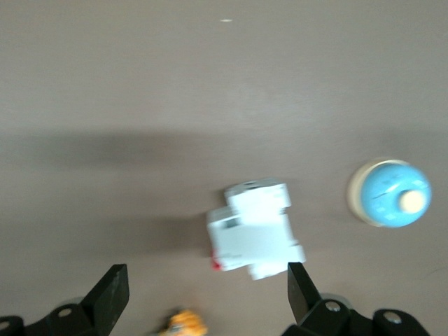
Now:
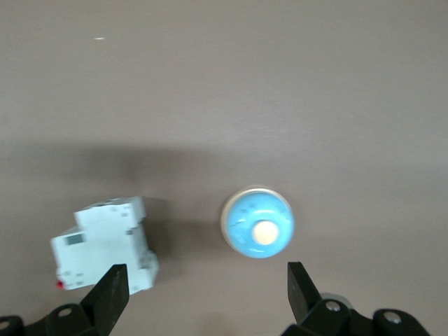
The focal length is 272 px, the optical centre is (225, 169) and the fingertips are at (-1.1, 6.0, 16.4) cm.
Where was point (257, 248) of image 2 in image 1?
[400, 217]
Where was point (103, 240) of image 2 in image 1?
[259, 222]
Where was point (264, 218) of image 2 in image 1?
[408, 187]
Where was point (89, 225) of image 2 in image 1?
[245, 208]
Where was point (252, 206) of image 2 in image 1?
[394, 177]
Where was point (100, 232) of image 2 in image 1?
[255, 214]
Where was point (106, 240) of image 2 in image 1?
[260, 222]
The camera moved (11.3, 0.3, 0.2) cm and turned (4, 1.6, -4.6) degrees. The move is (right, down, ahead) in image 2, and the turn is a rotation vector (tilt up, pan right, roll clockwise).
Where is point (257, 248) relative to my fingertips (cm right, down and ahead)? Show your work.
In image 1: (400, 217)
Lens distortion: small
Corrected for the turn = (400, 217) rotated by (-4, -1.6, 4.6) degrees = (387, 250)
Parallax in x = 387 - 257 = 130 px
Pixels from centre = 387 - 225 = 162 px
Depth = (focal length · move right - pixels from centre · move ahead) / parallax = (272 · 11.3 - 162 · 0.2) / 130 = (3073.6 - 32.4) / 130 = 3041.2 / 130 = 23.4 cm
Right of the camera = (x - centre x) · depth / focal length = (257 - 225) · 23.4 / 272 = 2.8 cm
Down from the camera = (y - centre y) · depth / focal length = (248 - 169) · 23.4 / 272 = 6.8 cm
Offset = (right, down, depth) - fingertips = (2.8, 6.8, 23.4) - (-1.1, 6.0, 16.4) = (3.9, 0.8, 7.0) cm
Between the fingers? no
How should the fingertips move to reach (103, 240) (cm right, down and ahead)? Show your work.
In image 1: (259, 222)
Lens distortion: small
Corrected for the turn = (259, 222) rotated by (-4, -1.6, 4.6) degrees = (247, 244)
Parallax in x = 247 - 103 = 144 px
Pixels from centre = 247 - 225 = 22 px
Depth = (focal length · move right - pixels from centre · move ahead) / parallax = (272 · 11.3 - 22 · 0.2) / 144 = (3073.6 - 4.4) / 144 = 3069.2 / 144 = 21.3 cm
Right of the camera = (x - centre x) · depth / focal length = (103 - 225) · 21.3 / 272 = -9.6 cm
Down from the camera = (y - centre y) · depth / focal length = (240 - 169) · 21.3 / 272 = 5.6 cm
Offset = (right, down, depth) - fingertips = (-9.6, 5.6, 21.3) - (-1.1, 6.0, 16.4) = (-8.5, -0.4, 4.9) cm
Between the fingers? no
